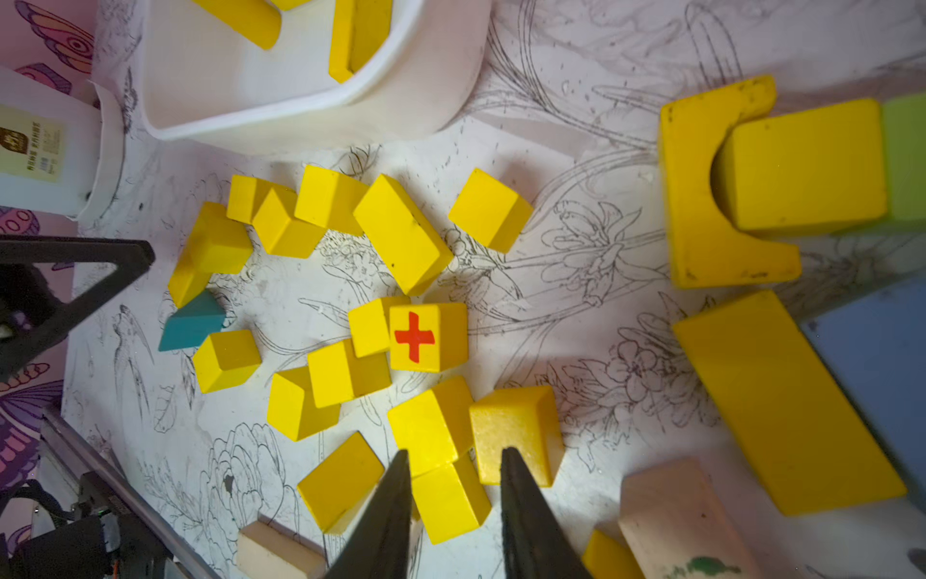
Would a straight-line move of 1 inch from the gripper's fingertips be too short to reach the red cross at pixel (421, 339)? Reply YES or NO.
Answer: YES.
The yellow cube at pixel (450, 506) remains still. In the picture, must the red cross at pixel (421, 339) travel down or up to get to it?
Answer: Down.
